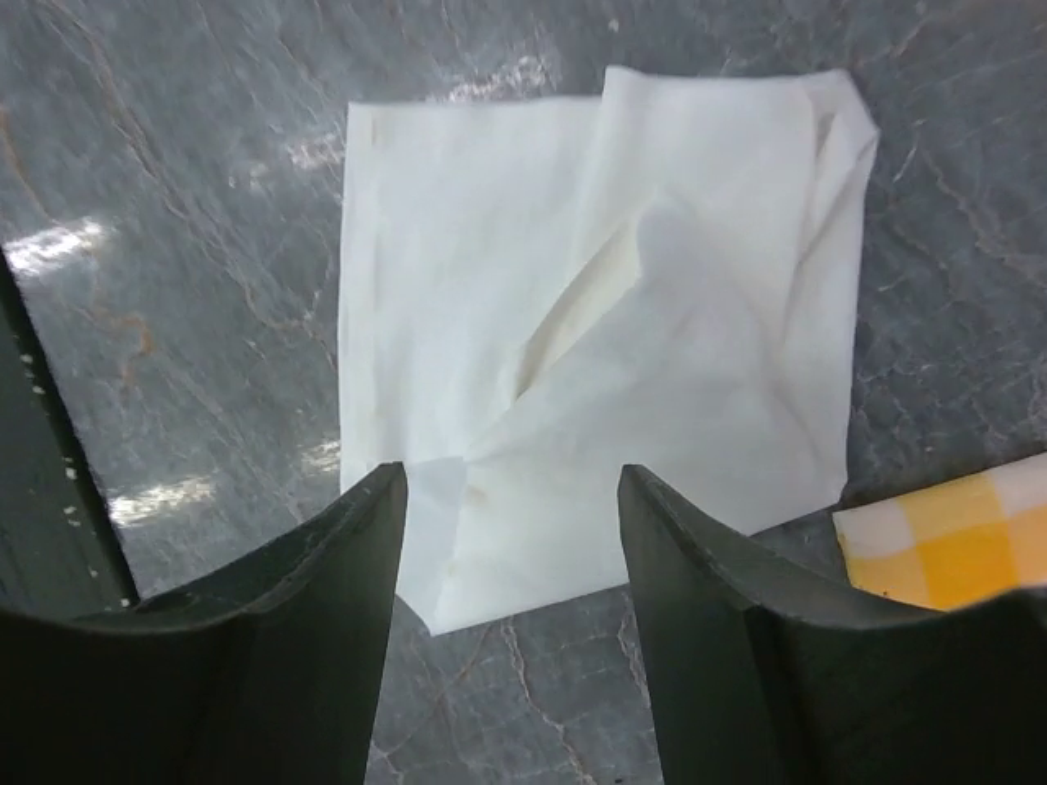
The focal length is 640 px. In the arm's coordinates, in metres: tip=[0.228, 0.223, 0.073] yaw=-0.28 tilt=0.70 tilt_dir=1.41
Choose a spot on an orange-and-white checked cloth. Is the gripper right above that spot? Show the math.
Orange-and-white checked cloth: at (946, 547)
Spot straight below the gripper: (532, 425)
Offset right in the picture ≈ 0.126 m
Offset up in the picture ≈ -0.034 m
Picture right, in the arm's axes = (cos(yaw), sin(yaw)) = (cos(-0.28), sin(-0.28)) = (0.961, -0.276)
Picture up, in the arm's axes = (-sin(yaw), cos(yaw)) = (0.276, 0.961)
Move = offset right * picture right + offset up * picture up = 0.126 * (0.961, -0.276) + (-0.034) * (0.276, 0.961) = (0.112, -0.067) m
Goal = tip + move = (0.228, 0.223) + (0.112, -0.067) = (0.340, 0.156) m
Distance to move = sqrt(0.112^2 + (-0.067)^2) = 0.131 m
Lined up (within 0.02 m)? 0.131 >= 0.02, so no
